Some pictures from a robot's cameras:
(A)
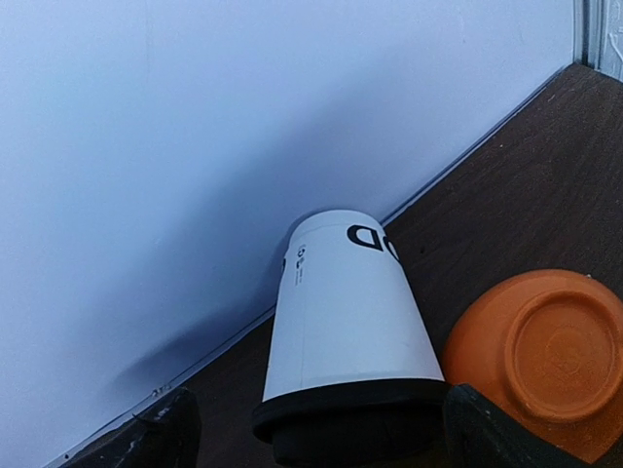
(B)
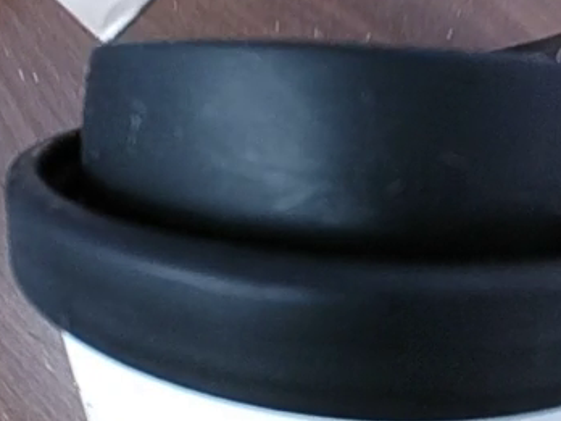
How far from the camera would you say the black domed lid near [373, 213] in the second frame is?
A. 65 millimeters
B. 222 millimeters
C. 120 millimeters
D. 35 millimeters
D
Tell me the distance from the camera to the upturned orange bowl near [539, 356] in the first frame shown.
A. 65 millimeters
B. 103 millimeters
B
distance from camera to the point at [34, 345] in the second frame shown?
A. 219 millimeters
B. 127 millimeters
A
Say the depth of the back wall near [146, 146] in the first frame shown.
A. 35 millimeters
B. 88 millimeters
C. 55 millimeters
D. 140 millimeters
D
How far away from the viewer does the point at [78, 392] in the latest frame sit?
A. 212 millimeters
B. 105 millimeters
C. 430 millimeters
A
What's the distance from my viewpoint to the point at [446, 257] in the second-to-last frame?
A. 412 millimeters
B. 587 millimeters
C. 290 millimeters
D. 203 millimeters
D
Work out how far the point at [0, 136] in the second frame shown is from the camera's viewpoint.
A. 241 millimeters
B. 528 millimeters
A
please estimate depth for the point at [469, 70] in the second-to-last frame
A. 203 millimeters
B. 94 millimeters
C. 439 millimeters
A
